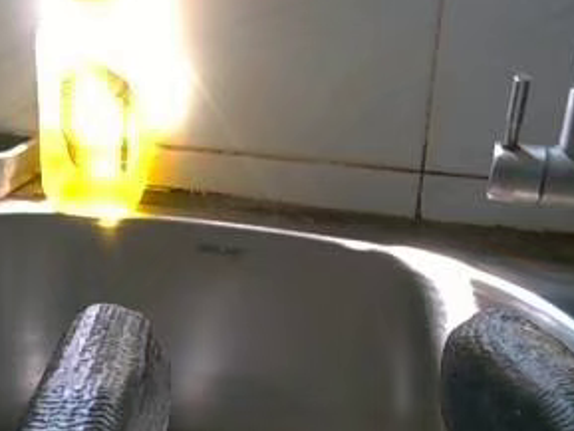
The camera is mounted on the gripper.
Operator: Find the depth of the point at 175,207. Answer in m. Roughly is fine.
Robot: 0.55 m
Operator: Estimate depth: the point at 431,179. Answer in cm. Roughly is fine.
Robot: 54 cm
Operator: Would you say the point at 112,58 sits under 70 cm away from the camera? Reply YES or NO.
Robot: YES
